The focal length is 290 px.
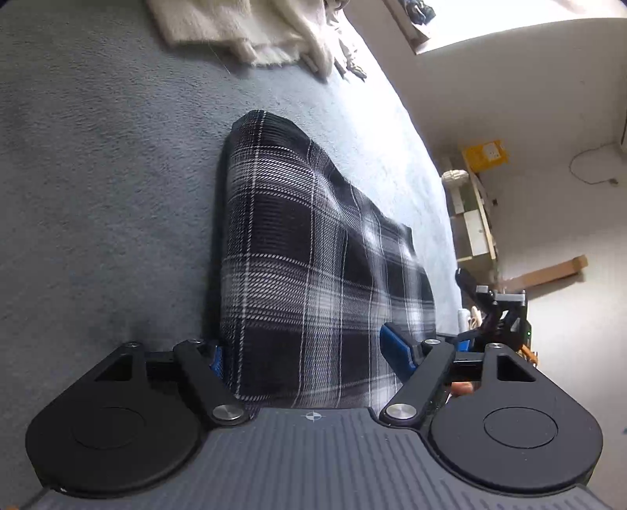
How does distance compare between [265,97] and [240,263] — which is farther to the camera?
[265,97]

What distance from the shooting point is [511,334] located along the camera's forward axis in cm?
23.6

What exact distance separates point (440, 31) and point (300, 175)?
175.7 centimetres

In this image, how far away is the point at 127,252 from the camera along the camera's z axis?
0.10 metres

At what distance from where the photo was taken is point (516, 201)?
1.72 m

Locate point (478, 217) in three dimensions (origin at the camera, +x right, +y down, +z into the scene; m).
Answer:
(0.924, -0.219, 1.462)

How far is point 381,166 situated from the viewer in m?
0.39

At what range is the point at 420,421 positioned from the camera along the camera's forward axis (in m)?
0.06

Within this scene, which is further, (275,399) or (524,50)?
(524,50)

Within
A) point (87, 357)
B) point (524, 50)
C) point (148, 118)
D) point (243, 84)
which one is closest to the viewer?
point (87, 357)

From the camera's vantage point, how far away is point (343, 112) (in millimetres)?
324

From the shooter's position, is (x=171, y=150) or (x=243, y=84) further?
(x=243, y=84)

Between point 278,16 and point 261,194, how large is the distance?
22.6cm

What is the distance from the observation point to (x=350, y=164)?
0.30m

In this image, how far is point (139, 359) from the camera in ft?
0.24

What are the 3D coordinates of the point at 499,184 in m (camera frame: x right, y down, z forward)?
(1.382, -0.541, 1.833)

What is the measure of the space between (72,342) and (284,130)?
5.41 inches

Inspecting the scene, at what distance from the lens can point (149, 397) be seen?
60 mm

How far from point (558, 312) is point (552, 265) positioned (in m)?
0.31

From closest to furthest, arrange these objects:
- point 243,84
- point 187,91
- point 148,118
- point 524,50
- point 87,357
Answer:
1. point 87,357
2. point 148,118
3. point 187,91
4. point 243,84
5. point 524,50

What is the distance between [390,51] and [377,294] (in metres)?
1.51

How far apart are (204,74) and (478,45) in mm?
1628

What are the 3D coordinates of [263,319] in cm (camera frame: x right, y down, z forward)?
(-2.1, 2.6, 11.6)
